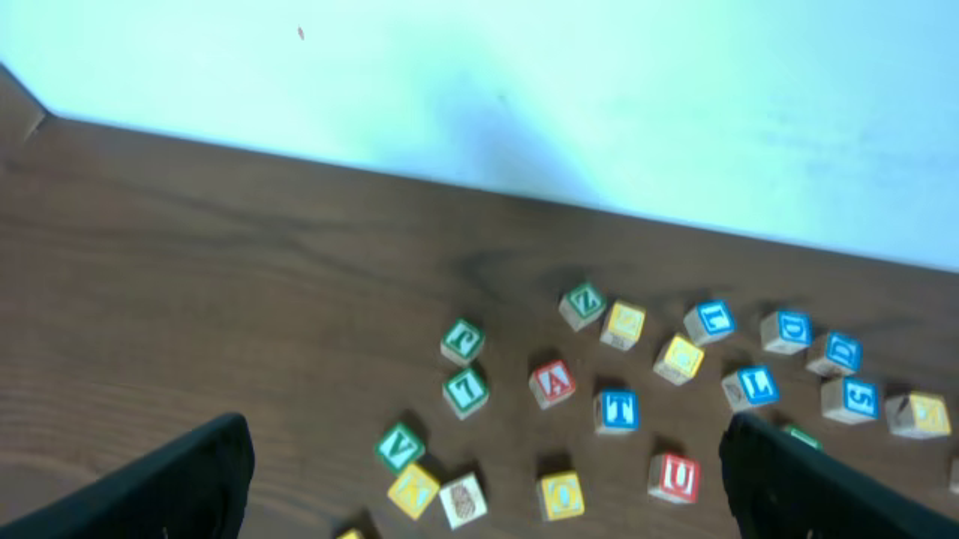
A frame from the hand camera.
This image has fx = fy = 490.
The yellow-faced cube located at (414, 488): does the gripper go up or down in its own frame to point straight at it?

down

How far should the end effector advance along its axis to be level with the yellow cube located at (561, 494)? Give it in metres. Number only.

0.196

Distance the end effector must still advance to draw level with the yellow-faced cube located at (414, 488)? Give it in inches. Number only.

7.7

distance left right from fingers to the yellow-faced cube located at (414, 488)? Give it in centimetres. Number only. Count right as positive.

-5.3

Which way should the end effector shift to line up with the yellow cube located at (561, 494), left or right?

right

